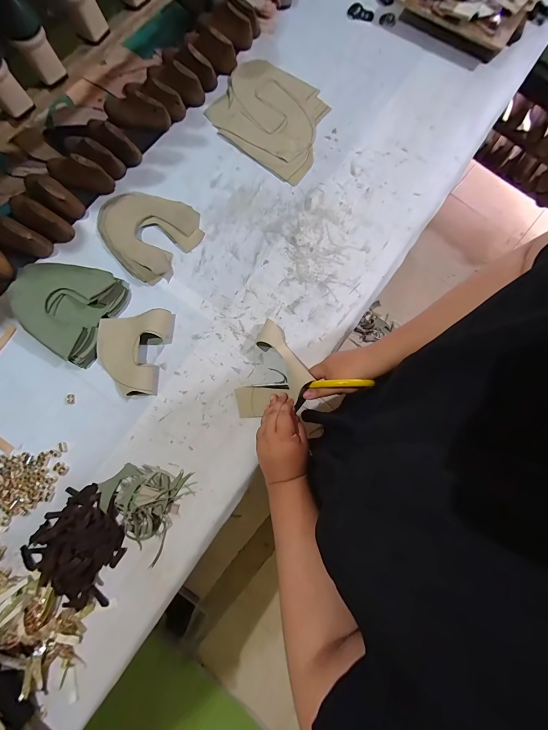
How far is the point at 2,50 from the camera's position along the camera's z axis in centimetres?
48.9

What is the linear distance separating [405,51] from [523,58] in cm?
29.5

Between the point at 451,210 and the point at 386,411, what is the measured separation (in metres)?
1.603

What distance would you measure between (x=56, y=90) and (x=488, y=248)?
1.706 metres

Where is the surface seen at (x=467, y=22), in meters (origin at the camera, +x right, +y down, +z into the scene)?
(0.417, -0.740, 0.648)

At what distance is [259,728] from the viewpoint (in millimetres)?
1139

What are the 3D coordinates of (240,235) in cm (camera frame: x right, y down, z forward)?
(-6.7, -26.1, 60.5)

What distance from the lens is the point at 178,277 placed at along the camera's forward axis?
1.915ft

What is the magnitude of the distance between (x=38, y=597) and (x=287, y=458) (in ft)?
1.476

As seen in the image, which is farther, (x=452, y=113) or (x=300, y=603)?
(x=452, y=113)

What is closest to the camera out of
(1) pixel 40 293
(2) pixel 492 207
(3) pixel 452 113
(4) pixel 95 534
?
(4) pixel 95 534

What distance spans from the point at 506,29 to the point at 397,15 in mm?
238

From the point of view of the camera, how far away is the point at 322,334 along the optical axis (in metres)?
0.565

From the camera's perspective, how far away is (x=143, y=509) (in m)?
0.486

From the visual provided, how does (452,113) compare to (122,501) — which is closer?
(122,501)

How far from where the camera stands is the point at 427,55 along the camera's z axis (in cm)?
69.4

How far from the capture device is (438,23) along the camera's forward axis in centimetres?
66.8

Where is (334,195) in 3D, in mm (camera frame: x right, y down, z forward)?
(127, -352, 624)

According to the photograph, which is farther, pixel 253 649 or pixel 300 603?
pixel 253 649

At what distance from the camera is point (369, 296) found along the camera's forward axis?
1.900 ft

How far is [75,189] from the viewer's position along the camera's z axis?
1.983ft

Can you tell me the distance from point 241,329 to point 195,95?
524 millimetres

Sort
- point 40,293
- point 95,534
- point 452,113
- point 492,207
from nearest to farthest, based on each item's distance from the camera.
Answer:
point 95,534, point 40,293, point 452,113, point 492,207
